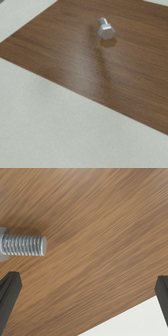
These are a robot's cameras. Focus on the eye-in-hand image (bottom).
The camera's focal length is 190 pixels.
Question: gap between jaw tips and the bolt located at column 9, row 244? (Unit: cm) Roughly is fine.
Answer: Looks like 9 cm.

